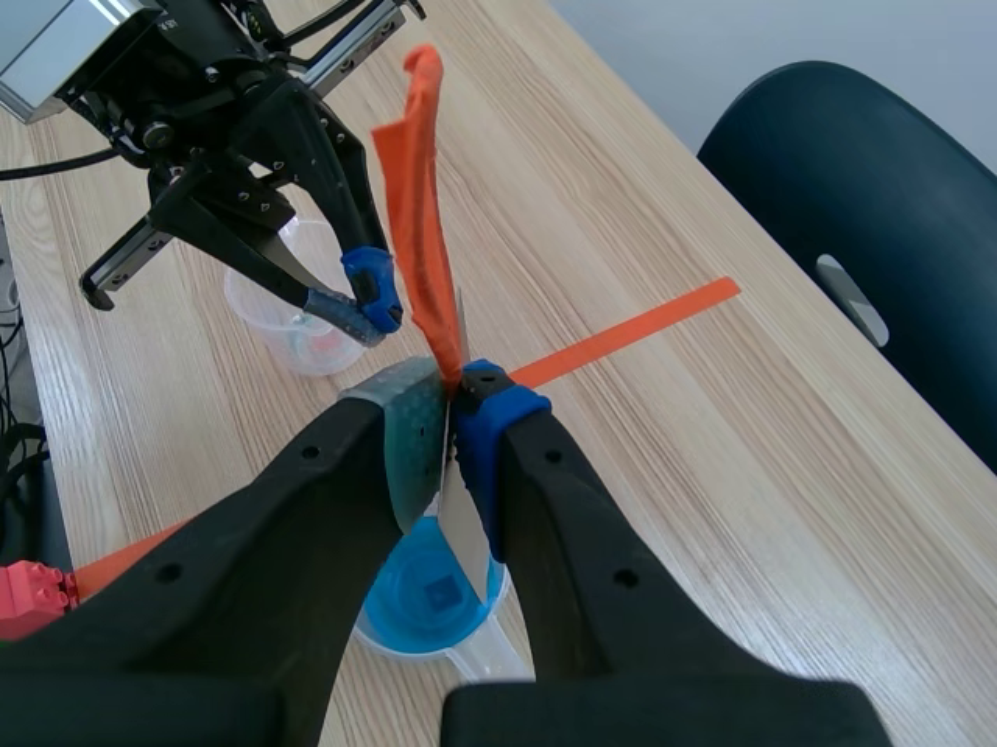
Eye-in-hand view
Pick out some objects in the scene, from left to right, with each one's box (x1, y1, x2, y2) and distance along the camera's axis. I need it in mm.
red toy brick: [0, 562, 78, 641], 364 mm
clear plastic cup: [224, 218, 365, 377], 414 mm
clear plastic cup: [354, 517, 533, 682], 379 mm
dark blue chair: [698, 62, 997, 472], 564 mm

